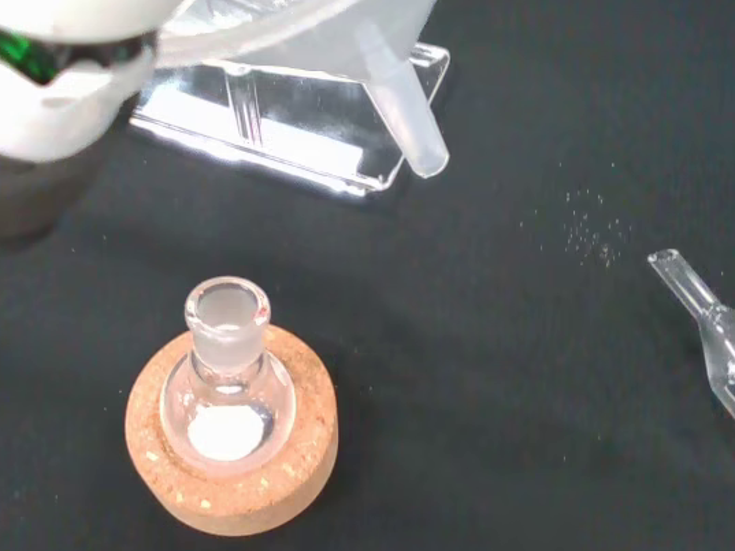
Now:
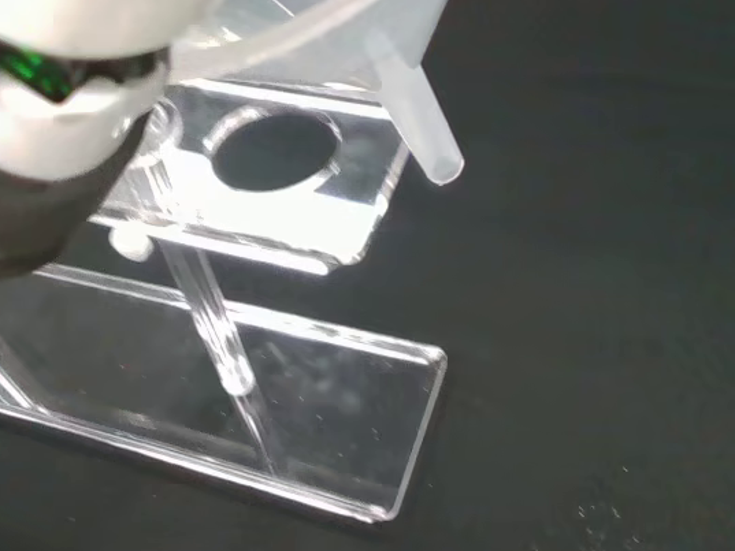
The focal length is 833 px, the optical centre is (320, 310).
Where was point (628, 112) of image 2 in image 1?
out of view
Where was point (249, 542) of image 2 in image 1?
[242, 205]
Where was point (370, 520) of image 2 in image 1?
[363, 192]
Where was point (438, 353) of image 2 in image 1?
[443, 54]
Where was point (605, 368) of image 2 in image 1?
[601, 80]
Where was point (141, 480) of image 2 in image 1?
[132, 148]
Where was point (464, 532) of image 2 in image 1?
[454, 208]
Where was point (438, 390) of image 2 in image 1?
[437, 89]
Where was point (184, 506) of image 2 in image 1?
[175, 172]
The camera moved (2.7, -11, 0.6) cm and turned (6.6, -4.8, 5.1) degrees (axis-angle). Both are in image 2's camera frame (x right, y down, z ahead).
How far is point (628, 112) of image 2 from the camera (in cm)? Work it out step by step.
Same point in image 1: out of view, so can't triangulate
Estimated depth ≈ 52.2 cm
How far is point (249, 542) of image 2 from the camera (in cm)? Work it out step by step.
Same point in image 1: (242, 205)
Lens distortion: small
Corrected for the turn = (242, 205) rotated by (-6.6, 4.8, -5.1) degrees = (308, 306)
Shift in y = 306 - 542 = -236 px
Pixels from centre = 306 - 310 = -4 px
Depth = (focal length * move down - pixels from centre * move ahead) / shift = (833 * (-11) - (-4) * 0.6) / (-236) = (-9163 - (-2.4)) / (-236) = -9160.6 / (-236) = 38.8 cm
